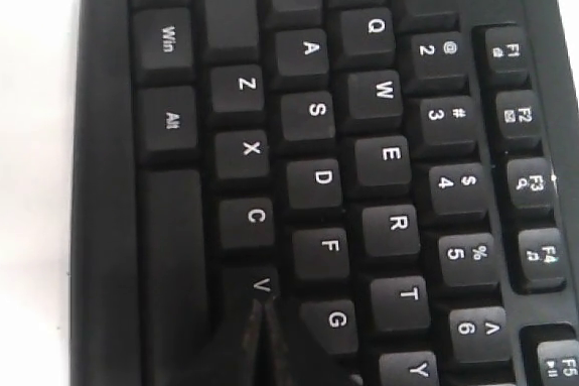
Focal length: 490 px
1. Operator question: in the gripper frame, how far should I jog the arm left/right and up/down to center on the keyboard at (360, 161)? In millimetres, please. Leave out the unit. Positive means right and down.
(27, -42)
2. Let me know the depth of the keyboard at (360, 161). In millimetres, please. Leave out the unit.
136
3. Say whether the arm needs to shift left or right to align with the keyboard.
right
